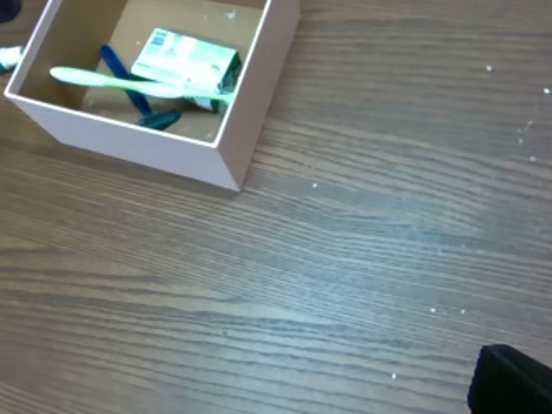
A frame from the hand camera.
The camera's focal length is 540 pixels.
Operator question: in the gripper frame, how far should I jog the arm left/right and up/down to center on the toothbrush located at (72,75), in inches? 4.7 in left, then 1.7 in down
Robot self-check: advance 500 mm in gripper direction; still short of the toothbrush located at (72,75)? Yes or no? no
